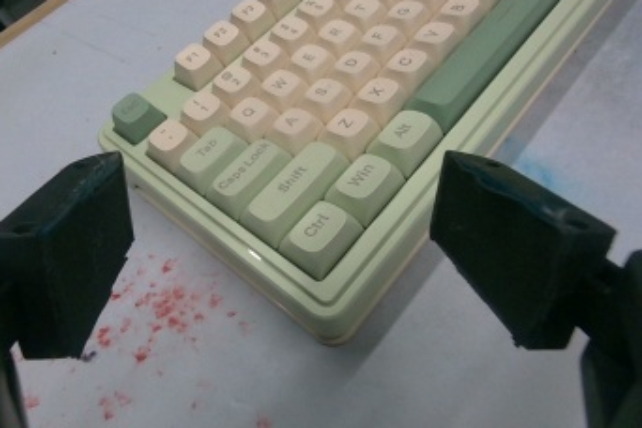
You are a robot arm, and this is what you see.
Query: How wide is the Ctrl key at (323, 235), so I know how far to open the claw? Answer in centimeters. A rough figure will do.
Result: Approx. 2 cm.
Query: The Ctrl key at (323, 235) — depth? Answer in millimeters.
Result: Approx. 125 mm.
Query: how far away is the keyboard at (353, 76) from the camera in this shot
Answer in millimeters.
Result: Approx. 161 mm.
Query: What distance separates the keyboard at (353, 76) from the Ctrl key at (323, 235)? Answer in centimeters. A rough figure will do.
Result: Approx. 7 cm.
